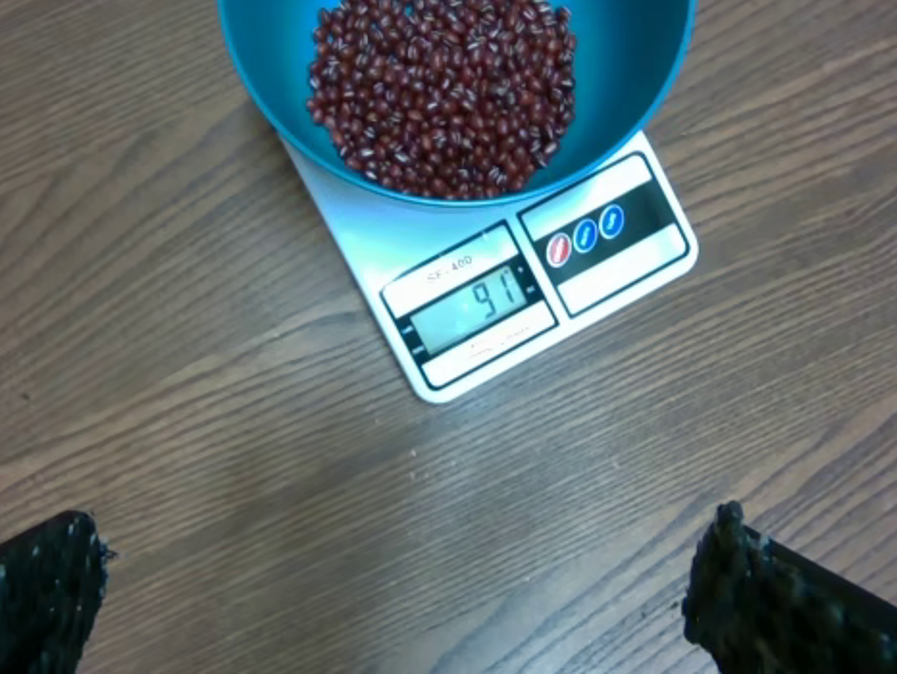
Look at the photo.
To touch the bowl at x=638, y=60, the robot must shift its gripper 91 millimetres to the right, 59 millimetres up and 198 millimetres forward.
Relative to the end effector, the scale at x=541, y=291 falls on the right.
In the gripper's forward direction, the gap from the tips to the scale at x=541, y=291 measures 200 millimetres.
